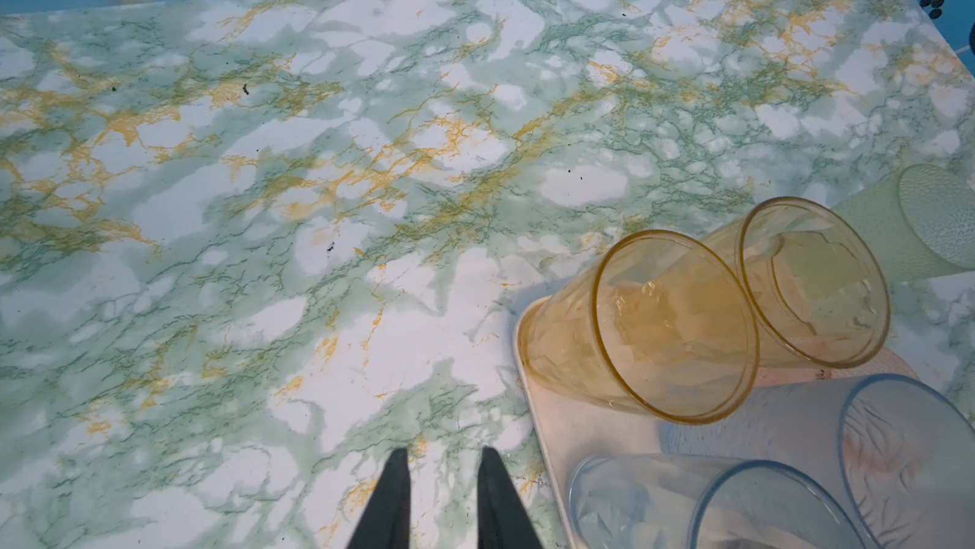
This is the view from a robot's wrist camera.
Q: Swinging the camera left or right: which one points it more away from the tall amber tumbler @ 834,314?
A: left
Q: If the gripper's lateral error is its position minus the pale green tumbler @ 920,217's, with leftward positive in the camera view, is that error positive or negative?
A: positive
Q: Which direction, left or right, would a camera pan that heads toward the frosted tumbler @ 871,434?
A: right
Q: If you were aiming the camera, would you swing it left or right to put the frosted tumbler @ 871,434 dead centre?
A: right
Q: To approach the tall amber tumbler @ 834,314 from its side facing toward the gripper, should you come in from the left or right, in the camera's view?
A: left
